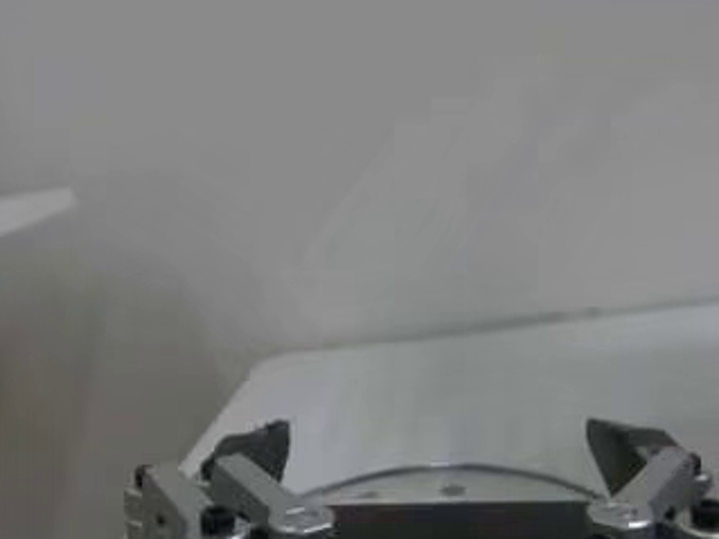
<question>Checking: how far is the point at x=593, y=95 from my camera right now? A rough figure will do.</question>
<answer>644 millimetres.</answer>
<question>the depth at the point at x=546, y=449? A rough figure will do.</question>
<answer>About 490 millimetres.</answer>
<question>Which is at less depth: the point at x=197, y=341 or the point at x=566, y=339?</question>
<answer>Looks like the point at x=566, y=339.</answer>
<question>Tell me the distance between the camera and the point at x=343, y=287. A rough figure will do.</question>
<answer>Approximately 737 millimetres.</answer>
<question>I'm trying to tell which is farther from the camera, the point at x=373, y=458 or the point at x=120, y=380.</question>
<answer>I think the point at x=120, y=380.</answer>
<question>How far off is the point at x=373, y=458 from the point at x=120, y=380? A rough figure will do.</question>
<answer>Approximately 390 millimetres.</answer>
